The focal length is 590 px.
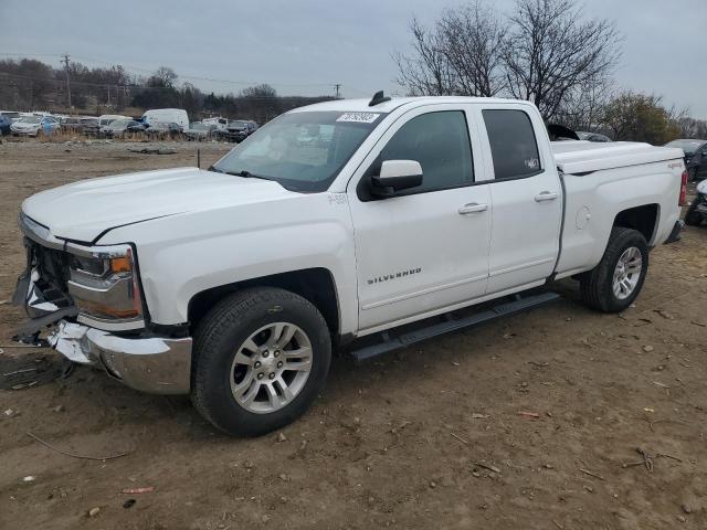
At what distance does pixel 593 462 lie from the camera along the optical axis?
326cm

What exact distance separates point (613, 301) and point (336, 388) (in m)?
3.01

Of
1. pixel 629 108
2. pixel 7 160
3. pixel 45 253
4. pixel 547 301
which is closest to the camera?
pixel 45 253

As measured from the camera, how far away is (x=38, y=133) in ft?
113

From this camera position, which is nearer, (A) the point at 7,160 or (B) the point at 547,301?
(B) the point at 547,301

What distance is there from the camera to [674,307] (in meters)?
5.93

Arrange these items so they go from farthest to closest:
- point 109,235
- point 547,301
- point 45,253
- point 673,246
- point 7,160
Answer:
point 7,160
point 673,246
point 547,301
point 45,253
point 109,235

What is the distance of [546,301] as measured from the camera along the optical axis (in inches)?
192

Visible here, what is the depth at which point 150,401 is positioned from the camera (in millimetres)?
3744

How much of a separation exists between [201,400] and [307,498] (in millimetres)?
755

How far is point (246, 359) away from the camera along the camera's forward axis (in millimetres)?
3225

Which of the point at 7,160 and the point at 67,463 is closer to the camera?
the point at 67,463

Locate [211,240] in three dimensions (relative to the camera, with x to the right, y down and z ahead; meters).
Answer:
(-0.73, -0.13, 3.00)

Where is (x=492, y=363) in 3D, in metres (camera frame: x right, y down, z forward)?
(1.07, 0.76, 4.51)

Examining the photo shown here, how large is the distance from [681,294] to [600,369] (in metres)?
2.60

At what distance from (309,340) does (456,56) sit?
14.2m

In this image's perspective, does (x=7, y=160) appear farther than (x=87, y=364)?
Yes

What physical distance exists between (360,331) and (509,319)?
89.2 inches

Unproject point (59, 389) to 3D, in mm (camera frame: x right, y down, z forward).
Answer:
(-1923, 812, 3832)

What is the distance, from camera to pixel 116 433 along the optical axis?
3393mm

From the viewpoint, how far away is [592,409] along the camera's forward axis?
3859 millimetres

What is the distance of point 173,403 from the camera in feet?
12.3

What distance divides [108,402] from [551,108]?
1450 cm
